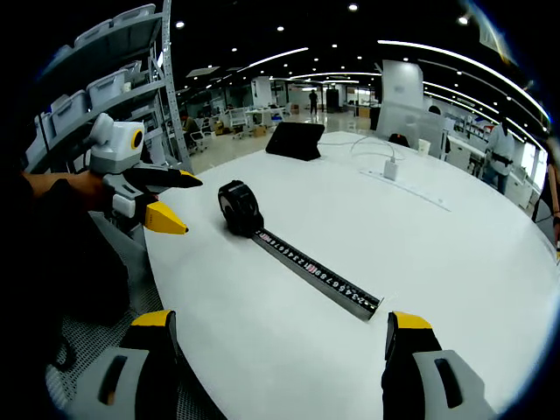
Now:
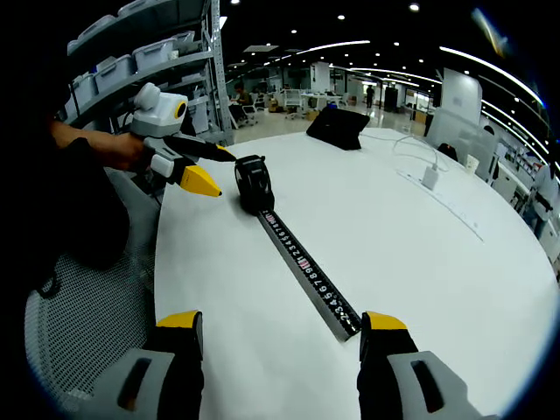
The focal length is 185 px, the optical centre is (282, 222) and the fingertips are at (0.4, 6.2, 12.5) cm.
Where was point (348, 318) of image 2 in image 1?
[365, 300]
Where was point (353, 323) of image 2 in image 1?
[371, 303]
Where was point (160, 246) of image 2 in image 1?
[162, 289]
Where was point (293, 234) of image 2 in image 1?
[292, 246]
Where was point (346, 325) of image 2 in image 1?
[365, 306]
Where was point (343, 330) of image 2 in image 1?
[365, 311]
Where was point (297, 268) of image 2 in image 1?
[307, 273]
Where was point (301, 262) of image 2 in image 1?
[308, 267]
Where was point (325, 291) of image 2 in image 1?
[338, 285]
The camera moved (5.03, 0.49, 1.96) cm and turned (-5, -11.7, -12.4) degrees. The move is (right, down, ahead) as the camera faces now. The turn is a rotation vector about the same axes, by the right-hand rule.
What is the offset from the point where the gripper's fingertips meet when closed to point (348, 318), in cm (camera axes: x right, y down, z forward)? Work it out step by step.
Same point in image 1: (365, 300)
Lens distortion: large, but it has little effect on this depth
Corrected for the turn = (365, 300) rotated by (5, 11.7, 12.4) degrees = (391, 310)
Disparity in x = 391 − 348 = 43 px
Pixels from centre = 391 − 282 = 109 px
Depth = (focal length × move right − pixels from centre × move ahead) / disparity = (185 × 5.03 − 109 × 1.96) / 43 = (930.55 − 213.64) / 43 = 716.91 / 43 = 16.7 cm
Right of the camera ≈ 6.9 cm
Down from the camera ≈ 10.0 cm
Offset = (right, down, depth) − fingertips = (6.9, 10.0, 16.7) − (0.4, 6.2, 12.5) = (6.5, 3.8, 4.2) cm
Would the fingertips close on that exact spot? no
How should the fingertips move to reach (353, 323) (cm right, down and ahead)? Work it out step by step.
Same point in image 1: (371, 303)
Lens distortion: large, but it has little effect on this depth
Corrected for the turn = (371, 303) rotated by (5, 11.7, 12.4) degrees = (397, 315)
Disparity in x = 397 − 353 = 44 px
Pixels from centre = 397 − 282 = 115 px
Depth = (focal length × move right − pixels from centre × move ahead) / disparity = (185 × 5.03 − 115 × 1.96) / 44 = (930.55 − 225.4) / 44 = 705.15 / 44 = 16.0 cm
Right of the camera ≈ 7.3 cm
Down from the camera ≈ 10.4 cm
Offset = (right, down, depth) − fingertips = (7.3, 10.4, 16.0) − (0.4, 6.2, 12.5) = (6.9, 4.2, 3.5) cm
Would the fingertips close on that exact spot? no
